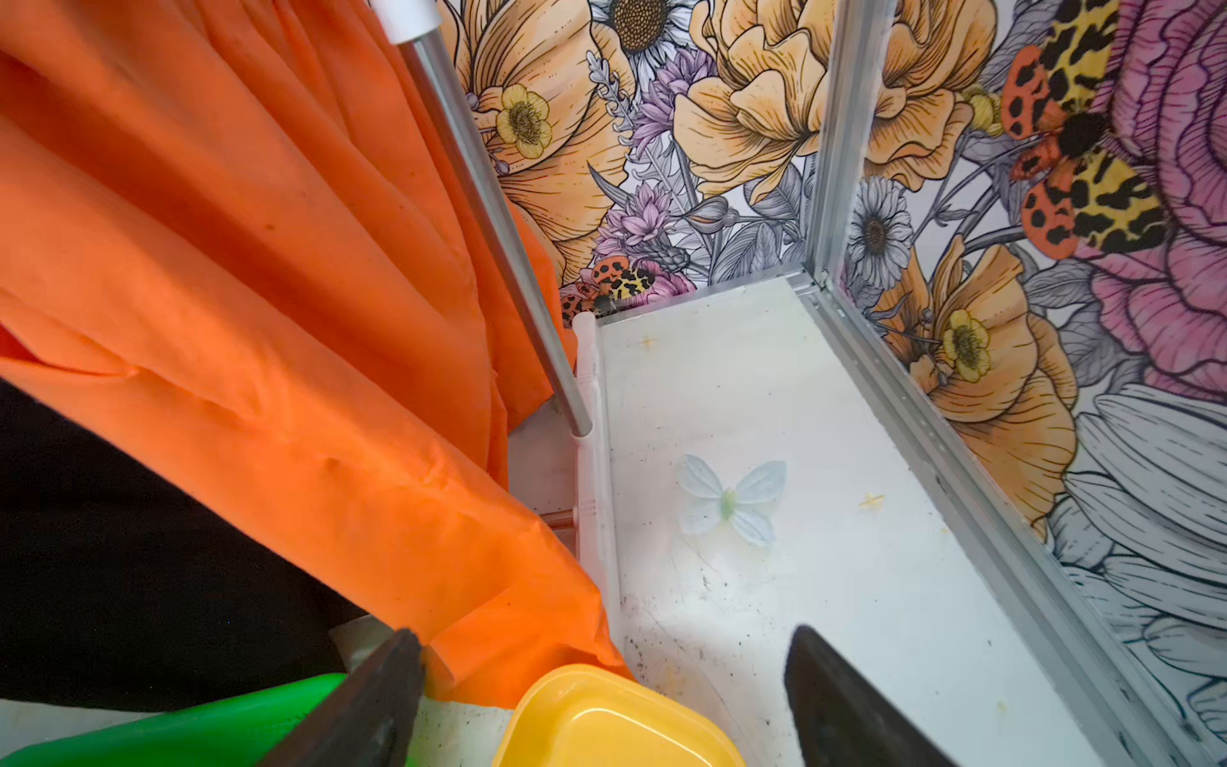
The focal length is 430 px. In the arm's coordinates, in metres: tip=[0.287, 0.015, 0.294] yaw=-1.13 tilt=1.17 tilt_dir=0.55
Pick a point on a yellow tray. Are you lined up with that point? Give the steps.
Yellow tray: at (590, 720)
Where the gripper would land if lowered vertically: (694, 741)
Offset right in the image ≈ -0.080 m
Offset up in the image ≈ 0.014 m
Image right, in the arm's axes = (cos(yaw), sin(yaw)) = (cos(-1.13), sin(-1.13)) = (0.427, -0.904)
Image up, in the arm's axes = (-sin(yaw), cos(yaw)) = (0.904, 0.427)
Move = offset right × image right + offset up × image up = -0.080 × (0.427, -0.904) + 0.014 × (0.904, 0.427) = (-0.022, 0.078) m
Goal = tip + move = (0.287, 0.015) + (-0.022, 0.078) = (0.265, 0.093) m
Length of the move = √((-0.022)² + 0.078²) = 0.081 m
Lined up (within 0.02 m)? 0.081 ≥ 0.02, so no
